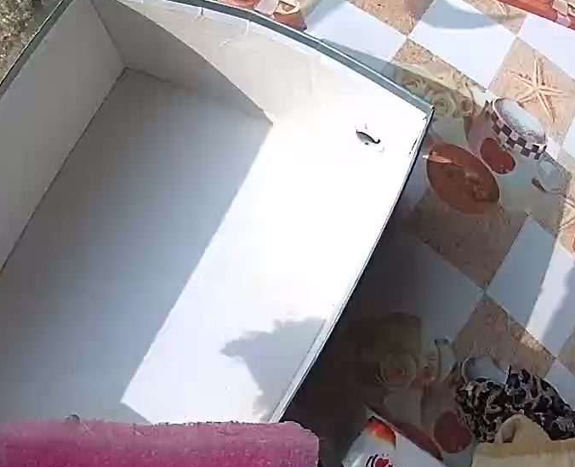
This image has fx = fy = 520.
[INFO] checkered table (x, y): 467,9
